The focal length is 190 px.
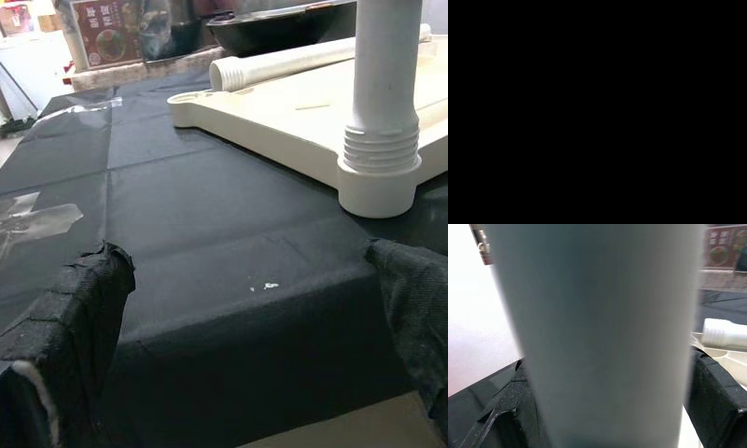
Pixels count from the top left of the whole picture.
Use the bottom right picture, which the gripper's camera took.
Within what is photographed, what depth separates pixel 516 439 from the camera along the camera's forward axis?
0.207ft

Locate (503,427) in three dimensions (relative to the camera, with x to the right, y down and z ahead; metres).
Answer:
(-0.030, 0.030, 0.059)

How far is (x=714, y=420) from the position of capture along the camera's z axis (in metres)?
0.07

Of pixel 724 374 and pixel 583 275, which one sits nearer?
pixel 583 275

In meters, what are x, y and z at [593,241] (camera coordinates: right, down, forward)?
(-0.001, -0.018, 0.036)

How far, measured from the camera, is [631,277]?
0.04m

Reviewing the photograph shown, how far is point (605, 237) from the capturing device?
36mm

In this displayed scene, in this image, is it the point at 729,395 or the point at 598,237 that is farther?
the point at 729,395

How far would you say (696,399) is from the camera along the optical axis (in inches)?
2.91

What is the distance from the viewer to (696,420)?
75 millimetres

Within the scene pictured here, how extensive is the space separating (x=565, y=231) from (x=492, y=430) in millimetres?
59

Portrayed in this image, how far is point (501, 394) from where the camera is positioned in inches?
2.57

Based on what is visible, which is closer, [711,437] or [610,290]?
[610,290]

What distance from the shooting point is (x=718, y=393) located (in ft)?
0.20

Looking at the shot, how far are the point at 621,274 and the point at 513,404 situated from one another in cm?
5.2

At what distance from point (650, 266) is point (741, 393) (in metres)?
0.05
